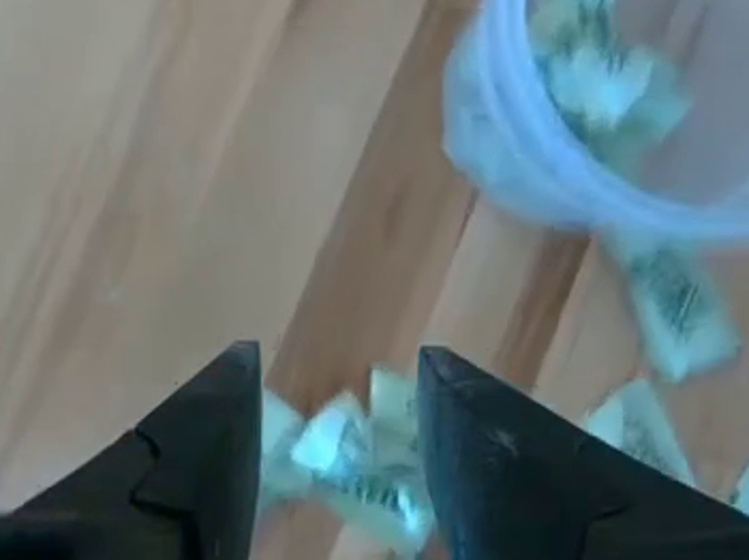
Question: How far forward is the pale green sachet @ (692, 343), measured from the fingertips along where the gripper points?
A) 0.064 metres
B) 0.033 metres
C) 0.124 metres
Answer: C) 0.124 metres

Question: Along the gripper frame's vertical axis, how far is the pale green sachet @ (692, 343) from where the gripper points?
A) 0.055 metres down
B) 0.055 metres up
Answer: A) 0.055 metres down

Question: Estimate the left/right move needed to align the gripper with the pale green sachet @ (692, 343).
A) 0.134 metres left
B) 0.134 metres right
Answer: B) 0.134 metres right

